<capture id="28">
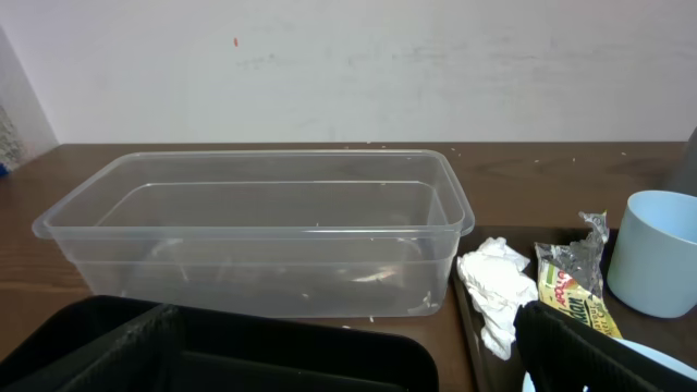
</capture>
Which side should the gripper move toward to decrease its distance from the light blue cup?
right

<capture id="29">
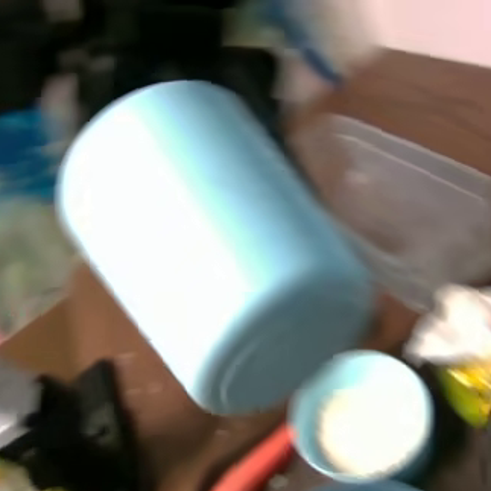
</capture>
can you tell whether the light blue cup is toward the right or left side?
right

